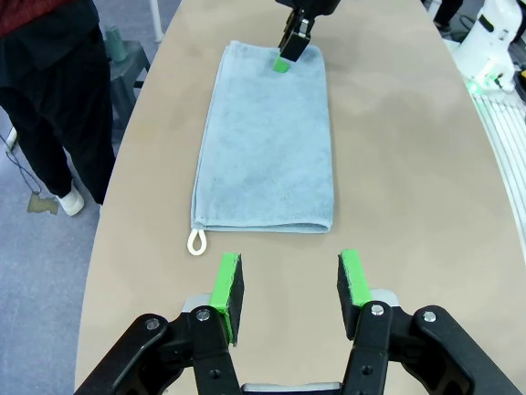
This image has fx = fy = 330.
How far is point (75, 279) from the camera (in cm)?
111.7
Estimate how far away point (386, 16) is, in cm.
68.7
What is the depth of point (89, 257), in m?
1.17
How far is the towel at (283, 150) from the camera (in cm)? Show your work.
Real size ≈ 17.9 cm
Edge pixels: (201, 147), (331, 153)
Size in pixels = √((331 − 201)² + (153 − 147)²) = 130 px
Distance = focal length × real size / size in pixels = 330 × 17.9 / 130 = 45.4 cm
